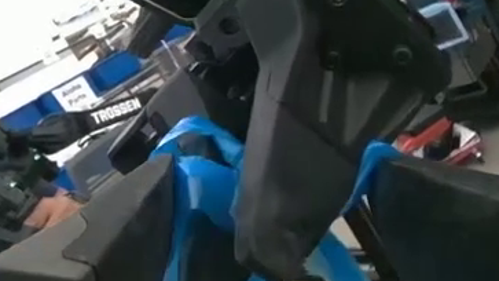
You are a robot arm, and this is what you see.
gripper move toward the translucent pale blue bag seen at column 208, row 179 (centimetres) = left: 1.4, down: 0.0, back: 0.5
